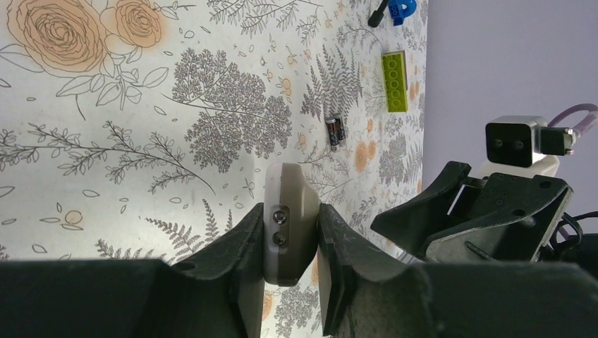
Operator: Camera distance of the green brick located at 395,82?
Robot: 49.6 cm
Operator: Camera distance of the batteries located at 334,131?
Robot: 36.3 cm
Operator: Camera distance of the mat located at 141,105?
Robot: 18.0 cm
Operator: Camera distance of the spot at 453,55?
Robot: 70.4 cm
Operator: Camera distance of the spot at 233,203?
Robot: 24.7 cm
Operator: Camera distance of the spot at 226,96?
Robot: 23.2 cm
